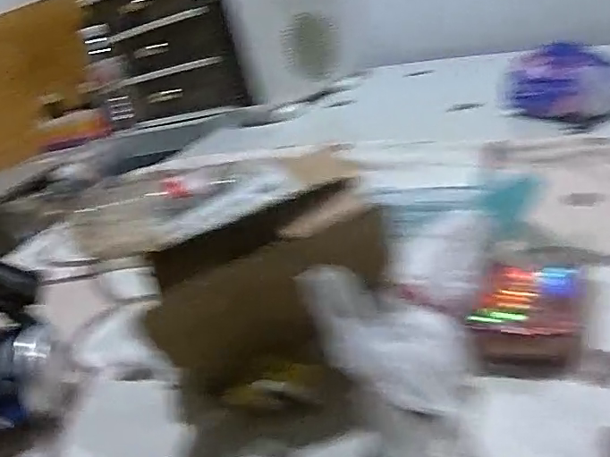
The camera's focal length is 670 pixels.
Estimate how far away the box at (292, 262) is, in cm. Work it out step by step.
True size ≈ 12.5 cm
Endpoints: (163, 352), (374, 206)
Size in pixels = sqrt((374 - 163)^2 + (352 - 206)^2) = 257 px
Distance from the camera = focal length * true size / size in pixels = 670 * 12.5 / 257 = 32.6 cm
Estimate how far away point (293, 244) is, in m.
0.301
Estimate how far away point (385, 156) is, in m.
0.624
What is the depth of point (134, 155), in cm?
115.2
